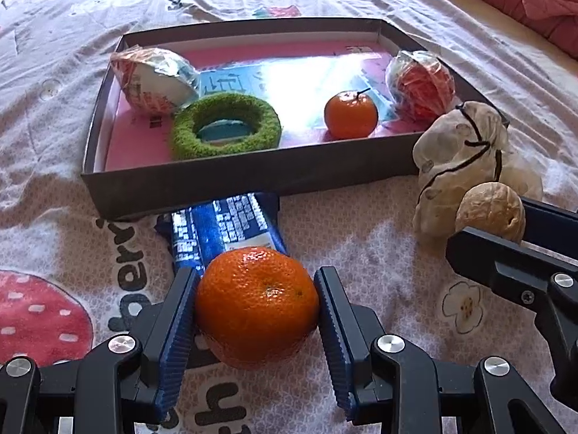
**gripper aperture needed for the tangerine at (258, 305)? (in centimeters)**
roughly 3.7 cm

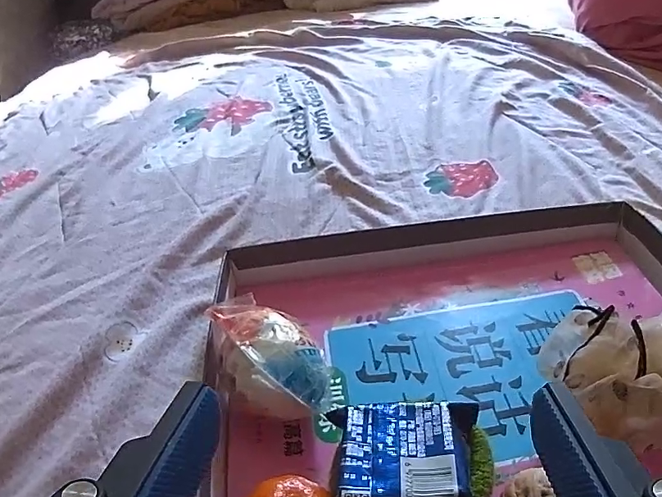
**gripper aperture needed for the candy bag at (272, 364)? (in centimeters)**
roughly 4.9 cm

